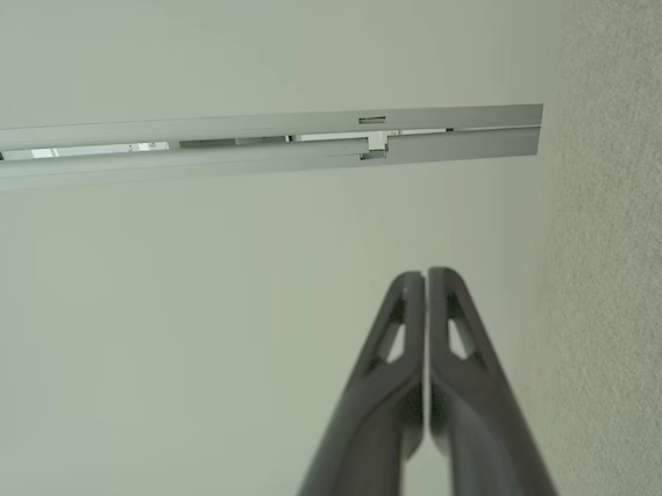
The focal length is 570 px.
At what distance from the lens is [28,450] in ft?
2.924

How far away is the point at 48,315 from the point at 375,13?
1.758 ft

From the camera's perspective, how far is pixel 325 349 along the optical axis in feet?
2.528

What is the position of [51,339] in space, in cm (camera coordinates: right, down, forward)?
(-35.0, 11.5, 77.3)

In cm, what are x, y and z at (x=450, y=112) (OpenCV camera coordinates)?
(12.5, -14.4, 59.0)

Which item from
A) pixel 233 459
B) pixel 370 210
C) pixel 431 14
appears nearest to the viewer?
pixel 431 14

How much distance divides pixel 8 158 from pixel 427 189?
443 mm

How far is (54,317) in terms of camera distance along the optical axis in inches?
29.66

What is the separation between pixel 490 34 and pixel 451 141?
115 mm

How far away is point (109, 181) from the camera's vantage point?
25.35 inches

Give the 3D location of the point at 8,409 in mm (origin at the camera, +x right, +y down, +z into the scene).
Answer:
(-439, 221, 845)

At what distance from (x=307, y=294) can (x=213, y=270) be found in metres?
0.115

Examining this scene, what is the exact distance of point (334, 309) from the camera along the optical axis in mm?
736

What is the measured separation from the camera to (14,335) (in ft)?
2.530

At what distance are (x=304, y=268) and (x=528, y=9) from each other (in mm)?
379

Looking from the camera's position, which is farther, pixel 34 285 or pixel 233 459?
pixel 233 459

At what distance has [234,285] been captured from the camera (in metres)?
0.720

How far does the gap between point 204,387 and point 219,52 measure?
1.496 ft

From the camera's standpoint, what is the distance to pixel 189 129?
0.608m

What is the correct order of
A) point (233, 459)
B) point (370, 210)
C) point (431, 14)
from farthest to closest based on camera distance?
point (233, 459)
point (370, 210)
point (431, 14)

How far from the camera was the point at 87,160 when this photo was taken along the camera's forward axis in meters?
0.628

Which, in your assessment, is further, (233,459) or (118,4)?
(233,459)
